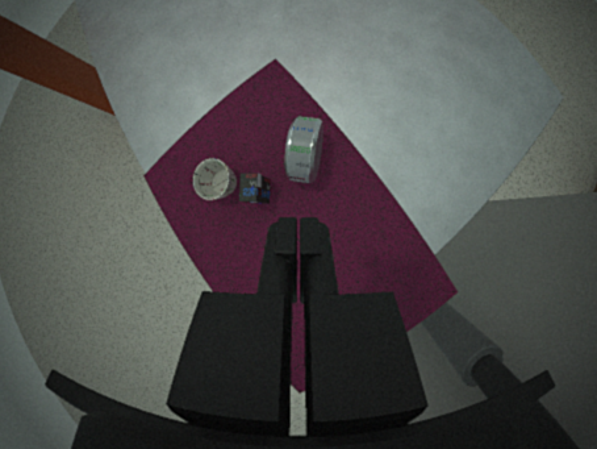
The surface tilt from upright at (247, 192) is 90 deg.
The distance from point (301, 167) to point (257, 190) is 0.064 m.
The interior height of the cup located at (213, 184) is 0.045 m.
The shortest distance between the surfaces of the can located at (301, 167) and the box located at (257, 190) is 0.034 m.
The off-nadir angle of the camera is 9 deg.
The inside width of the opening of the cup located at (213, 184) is 0.055 m.
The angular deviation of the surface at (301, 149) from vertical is 77 deg.
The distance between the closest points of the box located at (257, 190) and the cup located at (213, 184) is 0.022 m.
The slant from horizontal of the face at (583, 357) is 90 deg.
